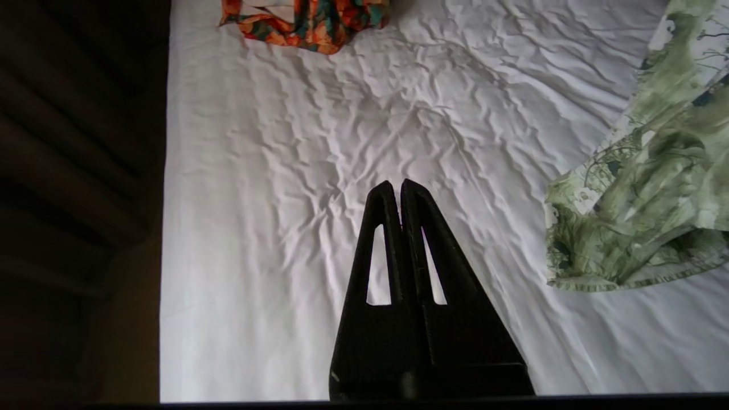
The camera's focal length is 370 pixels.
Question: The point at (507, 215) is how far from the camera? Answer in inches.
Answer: 24.2 inches

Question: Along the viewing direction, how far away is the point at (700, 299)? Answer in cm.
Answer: 51.2 centimeters

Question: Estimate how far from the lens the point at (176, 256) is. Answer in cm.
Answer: 66.2 centimeters

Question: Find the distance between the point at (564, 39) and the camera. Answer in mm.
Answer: 777 millimeters

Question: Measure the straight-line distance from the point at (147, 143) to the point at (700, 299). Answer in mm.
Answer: 1793 millimeters

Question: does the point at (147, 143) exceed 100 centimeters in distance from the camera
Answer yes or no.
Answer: yes

